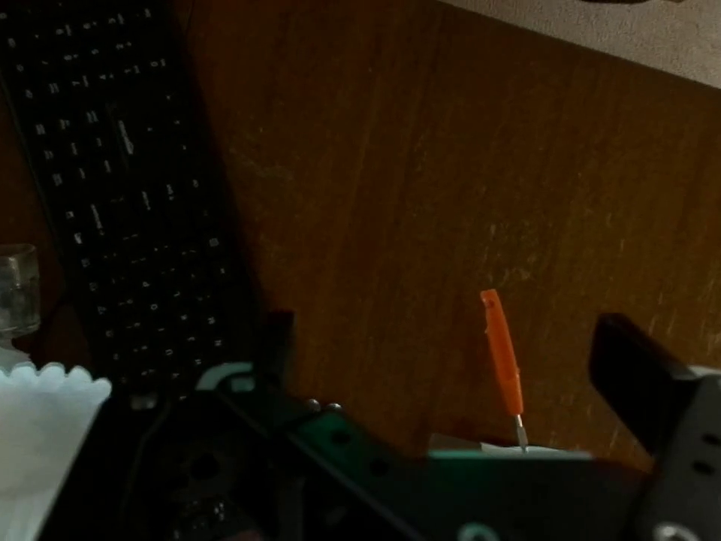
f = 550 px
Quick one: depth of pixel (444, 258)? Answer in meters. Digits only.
0.478
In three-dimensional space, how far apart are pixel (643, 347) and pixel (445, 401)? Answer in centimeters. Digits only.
36.5
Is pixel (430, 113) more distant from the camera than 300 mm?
yes
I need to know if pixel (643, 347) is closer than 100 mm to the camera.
no
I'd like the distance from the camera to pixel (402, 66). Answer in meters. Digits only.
0.460
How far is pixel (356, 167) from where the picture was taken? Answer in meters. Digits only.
0.461
